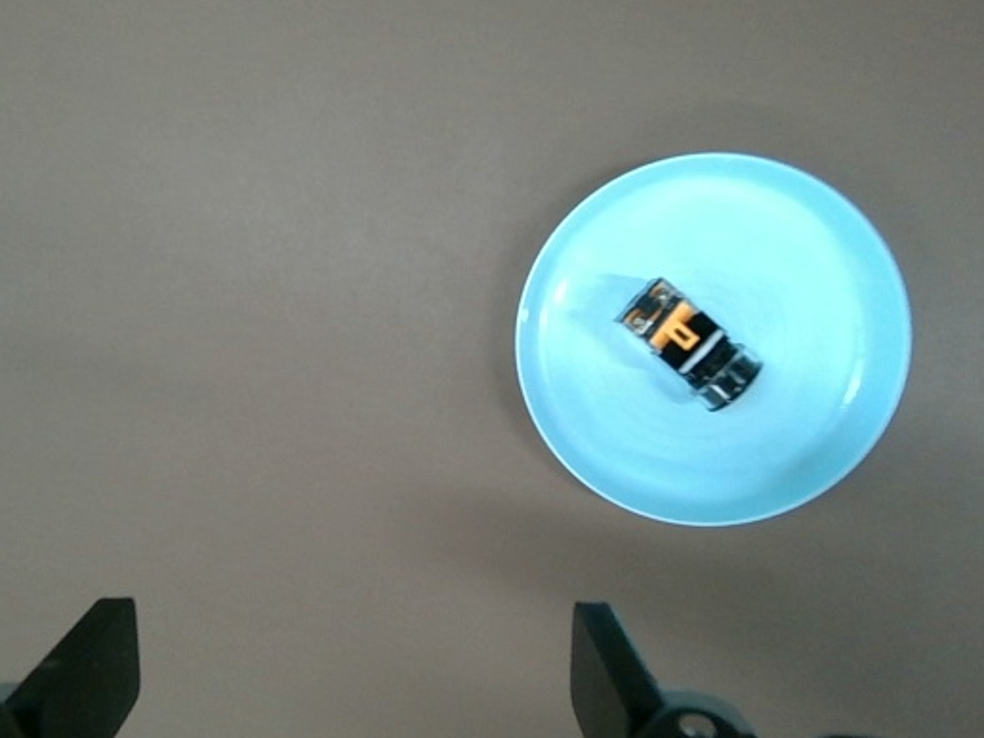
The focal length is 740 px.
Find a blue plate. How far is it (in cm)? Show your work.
Location: (773, 254)
Edges: (577, 476), (849, 203)
Size in the image = sqrt((849 - 577)**2 + (476 - 203)**2) = 385 px
Real size ~ 18.6 cm
Depth = focal length * real size / size in the image = 740 * 18.6 / 385 = 35.8 cm
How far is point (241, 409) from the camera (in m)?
0.438
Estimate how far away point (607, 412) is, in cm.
39.2
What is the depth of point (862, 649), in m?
0.378
